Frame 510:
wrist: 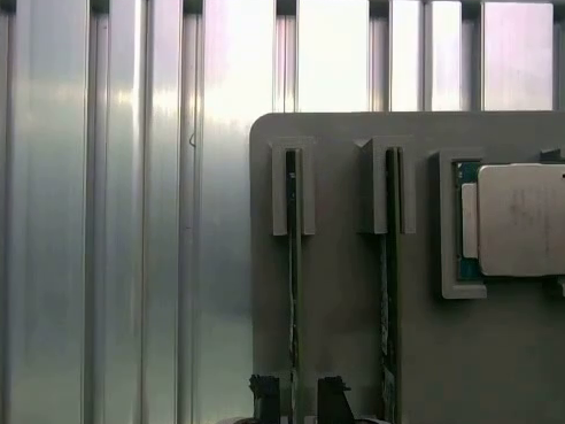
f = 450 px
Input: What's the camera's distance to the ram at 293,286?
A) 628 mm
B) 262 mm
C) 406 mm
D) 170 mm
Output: D
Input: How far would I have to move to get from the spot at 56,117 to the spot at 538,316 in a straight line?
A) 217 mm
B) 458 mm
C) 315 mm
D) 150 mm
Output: A
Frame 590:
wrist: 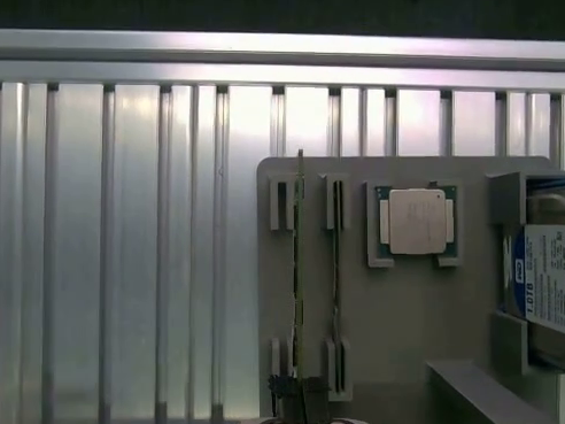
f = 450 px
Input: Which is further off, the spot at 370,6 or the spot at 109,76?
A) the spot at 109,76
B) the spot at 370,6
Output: B
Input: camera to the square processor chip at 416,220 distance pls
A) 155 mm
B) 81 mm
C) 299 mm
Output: C
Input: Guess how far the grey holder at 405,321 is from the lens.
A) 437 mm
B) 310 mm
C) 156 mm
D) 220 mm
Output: B
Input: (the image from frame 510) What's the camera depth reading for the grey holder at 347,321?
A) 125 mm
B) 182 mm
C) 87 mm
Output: B
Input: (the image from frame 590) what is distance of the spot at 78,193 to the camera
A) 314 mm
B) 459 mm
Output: A
